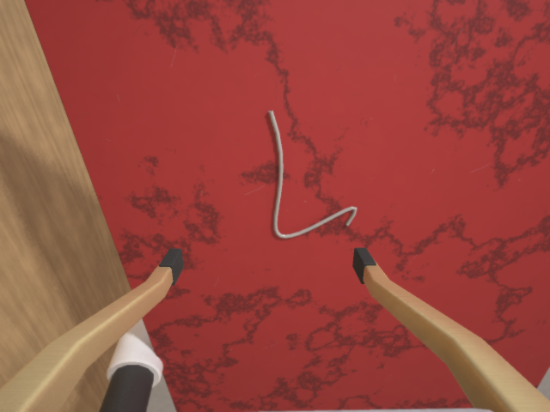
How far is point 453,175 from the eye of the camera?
439 millimetres

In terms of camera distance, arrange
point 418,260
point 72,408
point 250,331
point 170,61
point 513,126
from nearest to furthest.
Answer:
point 170,61
point 513,126
point 418,260
point 250,331
point 72,408

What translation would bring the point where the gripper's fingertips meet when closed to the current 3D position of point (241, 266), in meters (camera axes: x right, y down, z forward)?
(-0.047, 0.064, 0.304)

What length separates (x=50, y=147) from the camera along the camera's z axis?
0.698m

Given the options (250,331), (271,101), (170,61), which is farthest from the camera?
(250,331)

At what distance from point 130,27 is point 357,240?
393mm

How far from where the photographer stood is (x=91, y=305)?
80.1 cm

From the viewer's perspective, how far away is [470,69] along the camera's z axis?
0.372 metres

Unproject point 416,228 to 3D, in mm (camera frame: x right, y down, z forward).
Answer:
(217, 35, 477)

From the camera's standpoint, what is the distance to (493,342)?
63.9 cm

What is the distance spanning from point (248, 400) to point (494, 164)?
0.620 m

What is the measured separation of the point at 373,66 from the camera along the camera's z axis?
1.176ft

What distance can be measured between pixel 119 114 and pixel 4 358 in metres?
0.483

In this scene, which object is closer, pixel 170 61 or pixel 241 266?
pixel 170 61

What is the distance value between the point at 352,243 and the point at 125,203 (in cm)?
32.8

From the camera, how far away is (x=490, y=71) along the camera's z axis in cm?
37.6

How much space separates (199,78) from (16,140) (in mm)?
485

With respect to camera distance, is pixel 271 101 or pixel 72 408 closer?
pixel 271 101

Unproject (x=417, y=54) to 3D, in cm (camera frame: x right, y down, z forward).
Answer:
(16.3, -17.4, 35.7)

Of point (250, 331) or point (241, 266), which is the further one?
point (250, 331)

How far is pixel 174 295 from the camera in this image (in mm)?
488

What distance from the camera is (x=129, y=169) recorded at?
0.384 m

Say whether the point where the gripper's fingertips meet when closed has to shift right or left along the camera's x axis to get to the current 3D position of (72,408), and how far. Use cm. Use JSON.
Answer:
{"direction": "left", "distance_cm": 44.1}

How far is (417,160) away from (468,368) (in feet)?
1.208

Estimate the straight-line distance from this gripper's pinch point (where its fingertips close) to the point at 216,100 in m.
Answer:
0.247

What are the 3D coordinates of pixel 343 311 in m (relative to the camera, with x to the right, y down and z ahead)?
(0.120, 0.185, 0.546)

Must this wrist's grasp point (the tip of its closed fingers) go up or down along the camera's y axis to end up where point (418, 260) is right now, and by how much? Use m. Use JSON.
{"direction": "down", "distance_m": 0.061}
